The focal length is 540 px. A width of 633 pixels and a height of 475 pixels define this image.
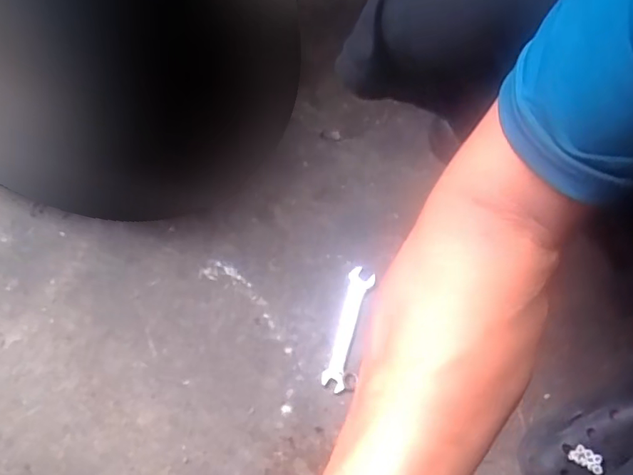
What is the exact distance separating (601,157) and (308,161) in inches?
19.84

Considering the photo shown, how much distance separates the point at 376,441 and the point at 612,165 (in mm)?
154

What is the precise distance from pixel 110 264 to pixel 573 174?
1.882ft

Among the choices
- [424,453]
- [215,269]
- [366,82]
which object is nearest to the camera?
[424,453]

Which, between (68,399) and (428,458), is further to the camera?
(68,399)

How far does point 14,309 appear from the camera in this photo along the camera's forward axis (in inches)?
25.36

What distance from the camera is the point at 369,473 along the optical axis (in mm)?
239

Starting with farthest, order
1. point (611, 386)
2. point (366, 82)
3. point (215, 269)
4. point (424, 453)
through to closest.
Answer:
point (215, 269)
point (611, 386)
point (366, 82)
point (424, 453)

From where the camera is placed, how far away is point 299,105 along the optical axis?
73.2 centimetres

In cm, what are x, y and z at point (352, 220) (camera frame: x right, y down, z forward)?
(4.5, -2.1, 67.0)

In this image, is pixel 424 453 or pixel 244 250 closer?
pixel 424 453

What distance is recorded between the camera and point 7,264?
666 mm

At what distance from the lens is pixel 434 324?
245mm

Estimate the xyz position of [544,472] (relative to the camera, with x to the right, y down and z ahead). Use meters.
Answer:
(0.219, 0.225, 0.516)

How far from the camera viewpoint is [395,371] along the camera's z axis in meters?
0.25

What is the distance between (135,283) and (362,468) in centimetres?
47.7

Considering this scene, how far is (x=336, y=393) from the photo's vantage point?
0.60m

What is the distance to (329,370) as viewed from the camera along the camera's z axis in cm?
60.6

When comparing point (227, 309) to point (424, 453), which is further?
point (227, 309)

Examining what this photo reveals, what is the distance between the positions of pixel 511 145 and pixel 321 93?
0.51 meters

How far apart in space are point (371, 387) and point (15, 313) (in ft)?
1.79

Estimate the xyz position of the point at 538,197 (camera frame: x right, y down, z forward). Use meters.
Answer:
(0.101, -0.018, 0.244)

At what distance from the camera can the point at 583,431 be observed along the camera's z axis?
51.4 centimetres
